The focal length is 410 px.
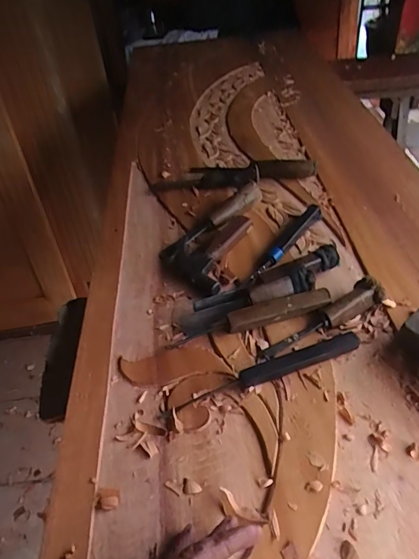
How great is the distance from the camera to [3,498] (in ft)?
4.156

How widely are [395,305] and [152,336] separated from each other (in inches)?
12.71

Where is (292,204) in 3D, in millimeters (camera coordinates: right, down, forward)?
(150, -137, 743)

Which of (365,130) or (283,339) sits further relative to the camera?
(365,130)

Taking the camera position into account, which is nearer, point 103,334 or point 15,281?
point 103,334

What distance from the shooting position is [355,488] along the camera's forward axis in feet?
1.283

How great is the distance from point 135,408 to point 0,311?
1.449 m

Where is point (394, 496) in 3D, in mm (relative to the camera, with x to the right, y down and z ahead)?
(174, 204, 384)

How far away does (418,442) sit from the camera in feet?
1.366

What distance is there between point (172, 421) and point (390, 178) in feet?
1.927

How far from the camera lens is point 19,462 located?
1.333 metres

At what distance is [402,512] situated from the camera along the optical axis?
1.229 ft

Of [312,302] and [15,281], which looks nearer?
[312,302]

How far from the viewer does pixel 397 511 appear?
0.376 meters

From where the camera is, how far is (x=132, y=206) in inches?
30.03

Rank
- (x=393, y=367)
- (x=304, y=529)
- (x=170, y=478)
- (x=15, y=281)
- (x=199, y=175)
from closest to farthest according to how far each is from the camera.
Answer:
(x=304, y=529) < (x=170, y=478) < (x=393, y=367) < (x=199, y=175) < (x=15, y=281)

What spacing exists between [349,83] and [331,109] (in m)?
0.180

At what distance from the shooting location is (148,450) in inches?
17.06

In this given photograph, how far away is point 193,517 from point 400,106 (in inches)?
49.28

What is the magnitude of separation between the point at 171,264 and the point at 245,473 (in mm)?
329

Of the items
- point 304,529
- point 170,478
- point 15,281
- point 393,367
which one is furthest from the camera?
point 15,281

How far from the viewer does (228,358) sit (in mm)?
504

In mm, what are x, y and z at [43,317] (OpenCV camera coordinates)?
(-707, 159, 1739)
